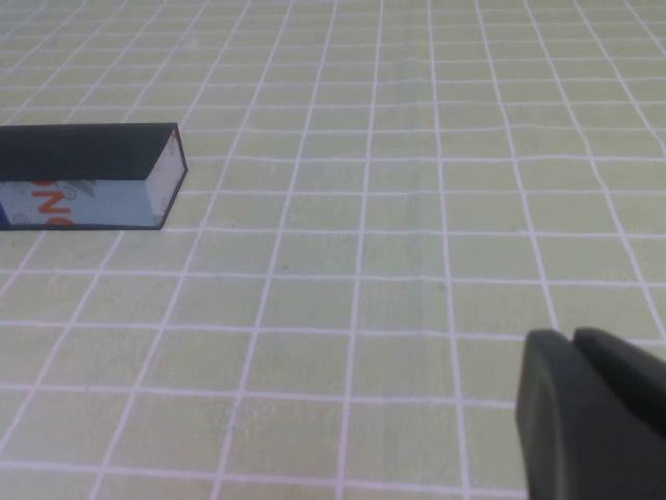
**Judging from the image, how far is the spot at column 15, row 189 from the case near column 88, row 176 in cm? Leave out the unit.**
4.4

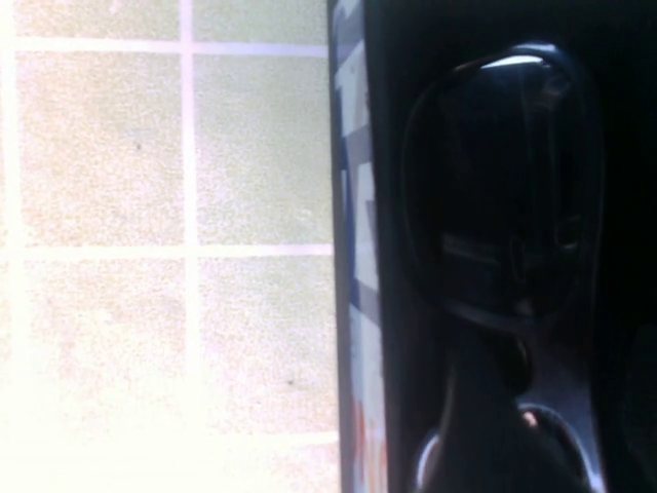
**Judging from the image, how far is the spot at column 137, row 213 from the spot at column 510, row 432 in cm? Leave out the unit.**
10.1

